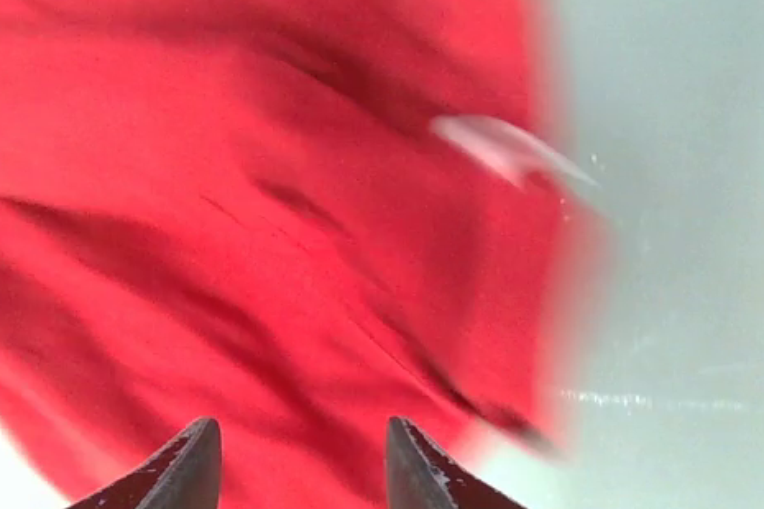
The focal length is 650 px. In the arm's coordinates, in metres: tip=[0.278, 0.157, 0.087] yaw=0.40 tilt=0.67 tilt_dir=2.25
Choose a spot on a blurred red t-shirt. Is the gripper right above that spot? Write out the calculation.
Blurred red t-shirt: at (204, 189)
Going straight down, the gripper lands at: (349, 353)
Offset right in the image ≈ -0.050 m
Offset up in the image ≈ 0.054 m
Image right, in the arm's axes = (cos(yaw), sin(yaw)) = (cos(0.40), sin(0.40)) = (0.921, 0.389)
Image up, in the arm's axes = (-sin(yaw), cos(yaw)) = (-0.389, 0.921)
Move = offset right × image right + offset up × image up = -0.050 × (0.921, 0.389) + 0.054 × (-0.389, 0.921) = (-0.067, 0.030) m
New position = tip + move = (0.278, 0.157) + (-0.067, 0.030) = (0.211, 0.187) m
Length of the move = √((-0.067)² + 0.030²) = 0.073 m
Lined up (within 0.02 m)? 0.073 ≥ 0.02, so no
